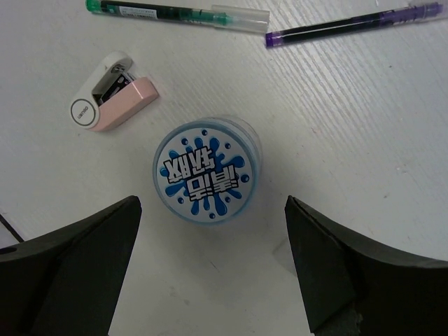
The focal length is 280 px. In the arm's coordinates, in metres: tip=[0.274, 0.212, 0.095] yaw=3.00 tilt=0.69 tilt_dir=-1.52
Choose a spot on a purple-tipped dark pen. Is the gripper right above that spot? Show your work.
Purple-tipped dark pen: at (418, 12)
Going straight down, the gripper lands at: (217, 194)
Gap right in the picture ≈ 0.123 m
Gap up in the picture ≈ 0.115 m
Picture right, in the arm's axes = (cos(yaw), sin(yaw)) = (cos(3.00), sin(3.00)) = (-0.990, 0.141)
Picture up, in the arm's axes = (-sin(yaw), cos(yaw)) = (-0.141, -0.990)
Move = gap right × picture right + gap up × picture up = 0.123 × (-0.990, 0.141) + 0.115 × (-0.141, -0.990) = (-0.138, -0.097) m
New position = tip + move = (0.274, 0.212) + (-0.138, -0.097) = (0.136, 0.115) m
Length of the move = √((-0.138)² + (-0.097)²) = 0.169 m
Lined up (within 0.02 m)? 0.169 ≥ 0.02, so no
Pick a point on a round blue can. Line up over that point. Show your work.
Round blue can: at (207, 164)
Going straight down, the gripper lands at: (217, 194)
Gap right in the picture ≈ -0.006 m
Gap up in the picture ≈ 0.018 m
Picture right, in the arm's axes = (cos(yaw), sin(yaw)) = (cos(3.00), sin(3.00)) = (-0.990, 0.141)
Picture up, in the arm's axes = (-sin(yaw), cos(yaw)) = (-0.141, -0.990)
Move = gap right × picture right + gap up × picture up = -0.006 × (-0.990, 0.141) + 0.018 × (-0.141, -0.990) = (0.003, -0.019) m
New position = tip + move = (0.274, 0.212) + (0.003, -0.019) = (0.277, 0.193) m
Length of the move = √(0.003² + (-0.019)²) = 0.019 m
Already lined up (within 0.02 m)? 0.019 < 0.02, so yes
